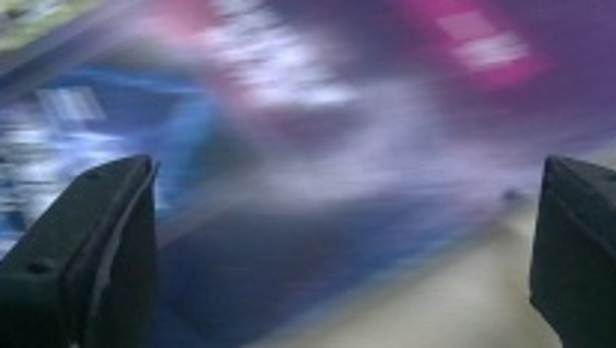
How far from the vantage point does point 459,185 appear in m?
0.118

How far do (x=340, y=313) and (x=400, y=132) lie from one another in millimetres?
35

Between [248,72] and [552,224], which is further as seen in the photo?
[248,72]

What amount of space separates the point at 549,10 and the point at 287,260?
0.234 feet

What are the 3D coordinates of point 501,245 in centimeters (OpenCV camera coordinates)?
(3.4, 1.3, 11.7)

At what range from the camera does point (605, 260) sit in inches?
3.01

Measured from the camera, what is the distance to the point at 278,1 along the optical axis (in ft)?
0.433

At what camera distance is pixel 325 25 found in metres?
0.130

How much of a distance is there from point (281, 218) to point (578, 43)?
67 millimetres

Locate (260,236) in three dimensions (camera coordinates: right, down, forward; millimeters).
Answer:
(-9, 11, 119)

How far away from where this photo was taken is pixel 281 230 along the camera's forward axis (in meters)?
0.118

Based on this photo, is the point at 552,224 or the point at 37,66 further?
the point at 37,66

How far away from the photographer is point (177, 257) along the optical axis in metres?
0.118

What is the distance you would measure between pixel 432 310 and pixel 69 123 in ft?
0.254

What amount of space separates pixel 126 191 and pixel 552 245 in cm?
5.7

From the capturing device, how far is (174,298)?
11.7 centimetres

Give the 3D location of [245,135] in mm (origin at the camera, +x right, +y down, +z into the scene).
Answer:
(-12, -7, 124)

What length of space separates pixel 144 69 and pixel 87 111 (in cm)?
1.4

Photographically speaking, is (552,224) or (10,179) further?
(10,179)

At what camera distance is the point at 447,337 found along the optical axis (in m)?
0.114

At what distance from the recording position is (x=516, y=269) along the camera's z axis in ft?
0.381
